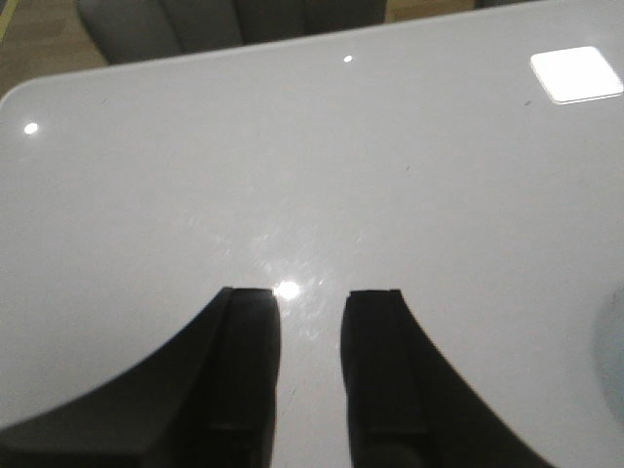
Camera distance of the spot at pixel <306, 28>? About 33.3 in.
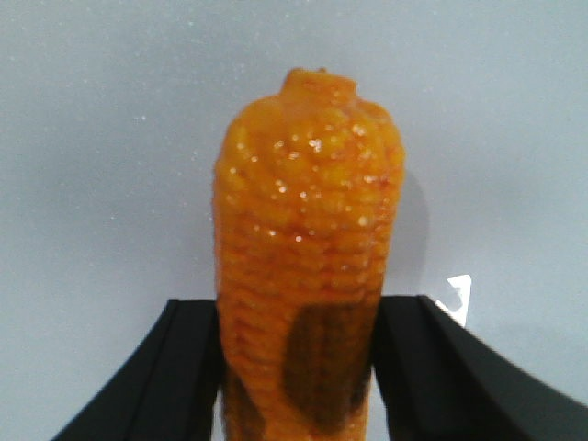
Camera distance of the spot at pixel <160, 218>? About 5.7 in.
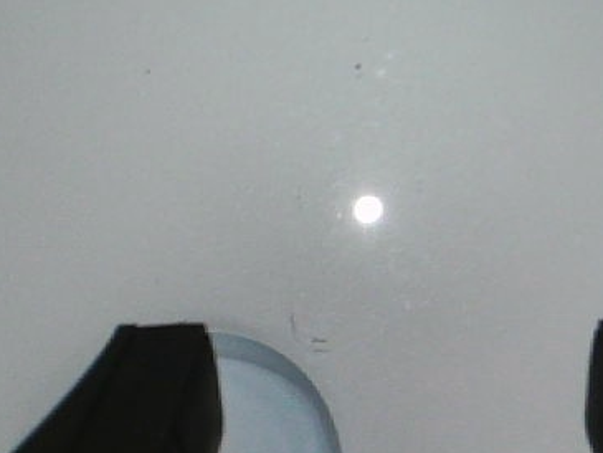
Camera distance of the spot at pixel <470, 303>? About 21.1 in.
